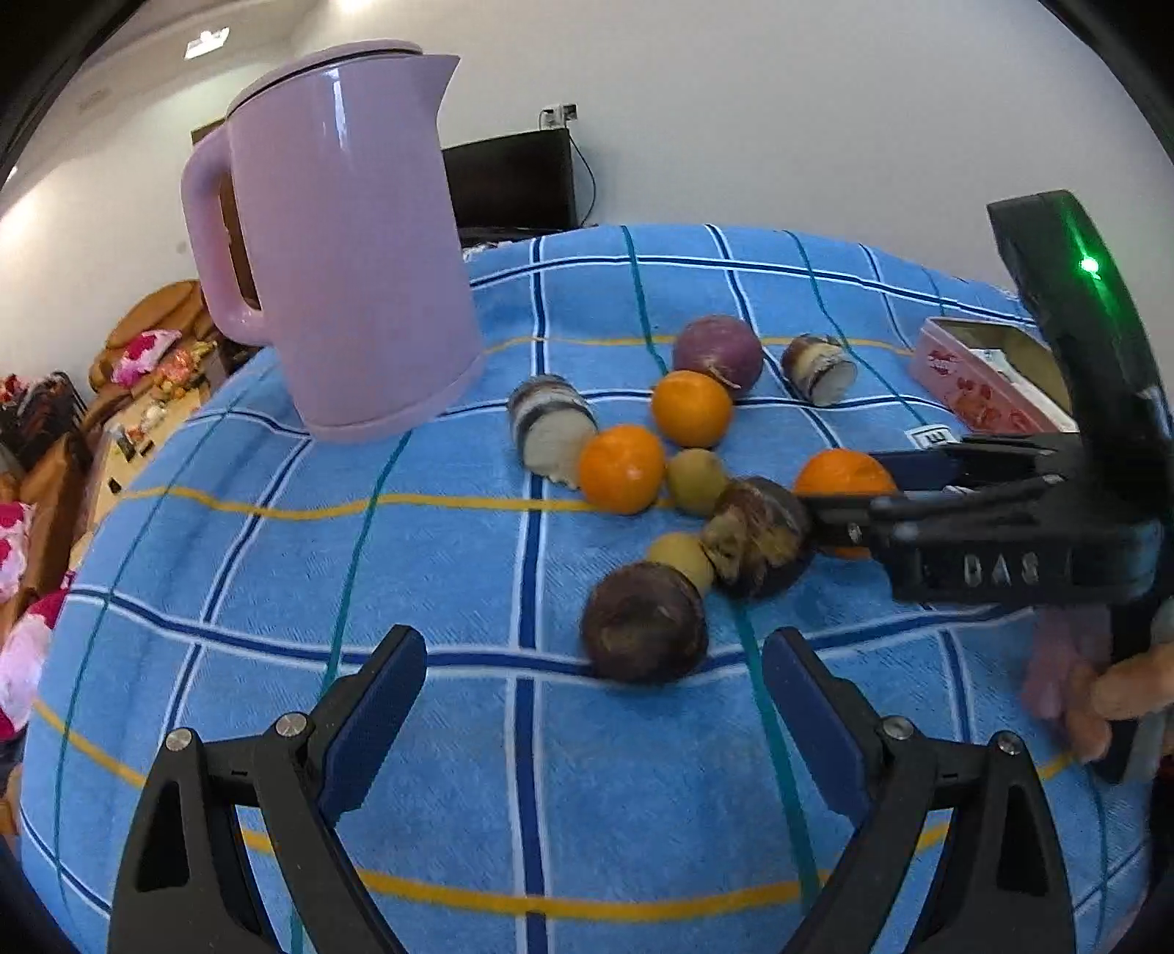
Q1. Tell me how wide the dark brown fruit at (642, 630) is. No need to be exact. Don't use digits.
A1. four centimetres

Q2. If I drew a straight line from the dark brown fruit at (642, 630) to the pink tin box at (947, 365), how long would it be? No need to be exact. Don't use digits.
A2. twenty-nine centimetres

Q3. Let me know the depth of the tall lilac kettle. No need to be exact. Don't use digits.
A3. twenty centimetres

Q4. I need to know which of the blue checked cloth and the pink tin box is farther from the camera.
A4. the pink tin box

